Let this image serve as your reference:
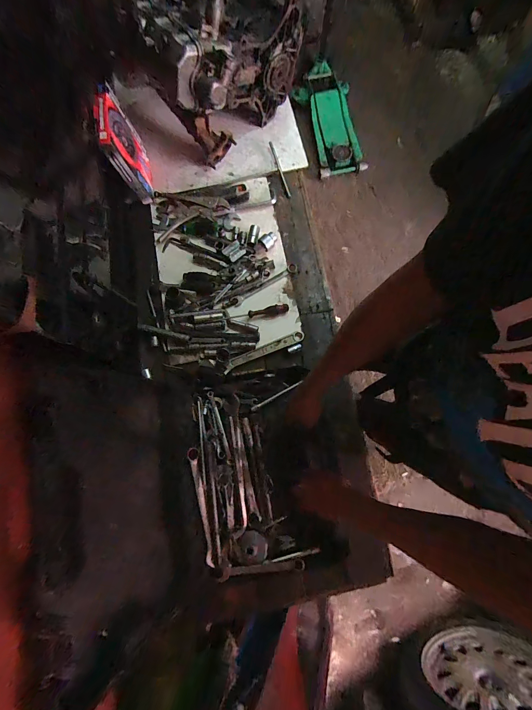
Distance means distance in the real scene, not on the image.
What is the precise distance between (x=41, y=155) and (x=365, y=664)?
2.048 metres

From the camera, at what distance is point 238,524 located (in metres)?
0.674

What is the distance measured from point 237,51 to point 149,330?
0.709 metres

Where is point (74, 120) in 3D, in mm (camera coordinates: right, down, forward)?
(-460, -562, 717)

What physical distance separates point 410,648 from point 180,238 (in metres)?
1.734

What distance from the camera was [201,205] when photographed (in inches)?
34.37

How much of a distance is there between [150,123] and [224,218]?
0.408m

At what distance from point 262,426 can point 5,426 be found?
0.484 m

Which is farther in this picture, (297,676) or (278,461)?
(297,676)

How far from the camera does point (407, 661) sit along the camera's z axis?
1164 millimetres

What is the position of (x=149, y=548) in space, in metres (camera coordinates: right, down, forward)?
(-0.228, 0.377, 0.594)

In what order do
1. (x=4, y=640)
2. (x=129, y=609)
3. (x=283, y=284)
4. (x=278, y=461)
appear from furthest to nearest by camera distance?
(x=283, y=284)
(x=278, y=461)
(x=129, y=609)
(x=4, y=640)

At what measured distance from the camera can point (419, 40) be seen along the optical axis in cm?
180.1

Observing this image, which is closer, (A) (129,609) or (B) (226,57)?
(A) (129,609)

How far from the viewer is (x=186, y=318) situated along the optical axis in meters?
0.796

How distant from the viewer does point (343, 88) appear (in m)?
1.767

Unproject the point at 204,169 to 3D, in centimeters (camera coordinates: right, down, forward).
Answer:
(-18.8, -57.2, 92.8)

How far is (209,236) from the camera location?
0.868 m

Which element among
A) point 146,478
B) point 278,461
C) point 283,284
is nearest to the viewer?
point 146,478

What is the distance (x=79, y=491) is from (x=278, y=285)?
2.124 ft

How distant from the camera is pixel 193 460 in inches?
27.07

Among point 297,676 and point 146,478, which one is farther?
point 297,676

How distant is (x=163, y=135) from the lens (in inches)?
37.05
